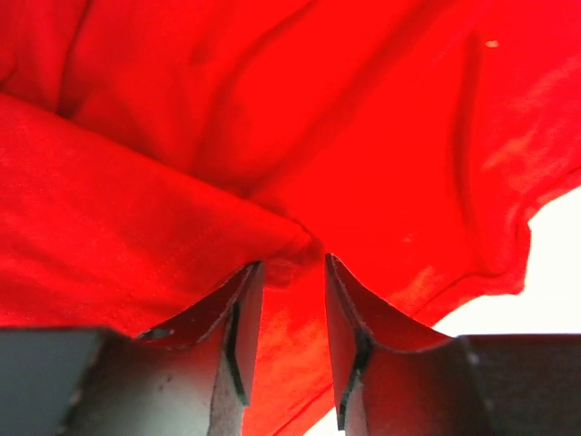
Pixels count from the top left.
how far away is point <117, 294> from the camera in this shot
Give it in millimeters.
141 mm.

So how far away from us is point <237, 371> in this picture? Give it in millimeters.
Close to 85 mm.

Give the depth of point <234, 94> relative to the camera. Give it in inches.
I'd estimate 4.5 in.

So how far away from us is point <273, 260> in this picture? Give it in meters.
The depth is 0.146 m.

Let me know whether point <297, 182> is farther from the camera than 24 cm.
no

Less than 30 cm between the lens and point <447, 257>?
yes

